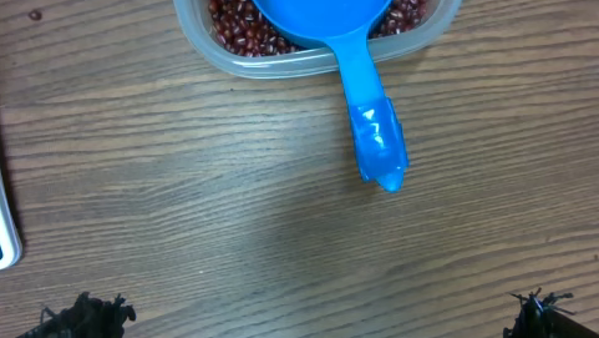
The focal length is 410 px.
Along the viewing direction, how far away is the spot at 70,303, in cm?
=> Approx. 29.9 centimetres
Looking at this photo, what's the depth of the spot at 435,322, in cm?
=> Approx. 30.3 centimetres
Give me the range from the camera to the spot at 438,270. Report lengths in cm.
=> Approx. 30.0 centimetres
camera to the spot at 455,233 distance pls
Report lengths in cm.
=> Approx. 29.9 centimetres
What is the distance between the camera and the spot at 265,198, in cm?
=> Approx. 29.6 centimetres
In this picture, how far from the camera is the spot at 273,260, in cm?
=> Approx. 29.9 centimetres
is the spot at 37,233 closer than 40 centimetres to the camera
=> Yes
